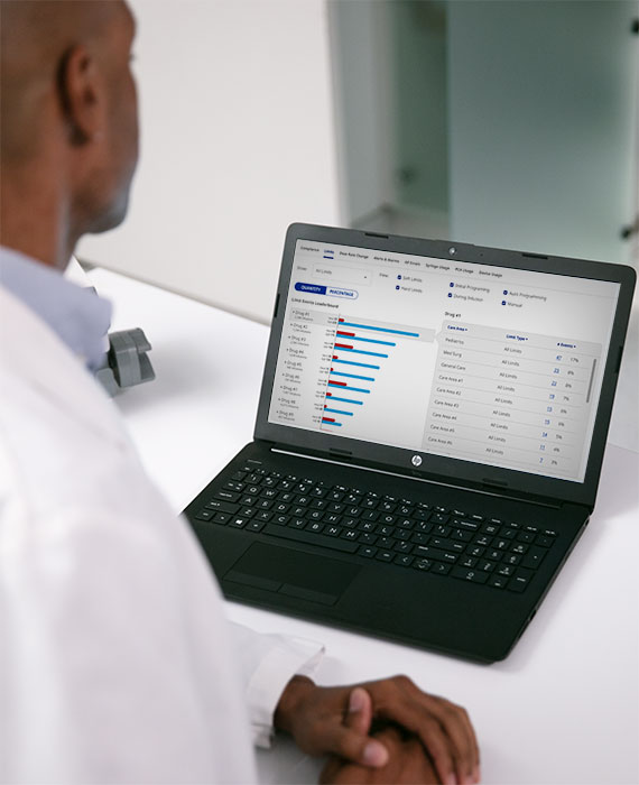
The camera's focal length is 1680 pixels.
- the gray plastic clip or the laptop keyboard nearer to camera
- The laptop keyboard.
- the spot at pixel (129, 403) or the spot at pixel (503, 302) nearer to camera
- The spot at pixel (503, 302).
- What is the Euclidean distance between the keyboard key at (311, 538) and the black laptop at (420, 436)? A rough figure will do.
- Approx. 16 cm.
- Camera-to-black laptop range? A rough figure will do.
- Approx. 162 cm.
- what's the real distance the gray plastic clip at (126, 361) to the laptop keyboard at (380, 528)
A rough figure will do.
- Approx. 43 cm.
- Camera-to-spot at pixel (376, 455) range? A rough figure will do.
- Approx. 163 cm.
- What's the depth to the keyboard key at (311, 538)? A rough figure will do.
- Approx. 153 cm.
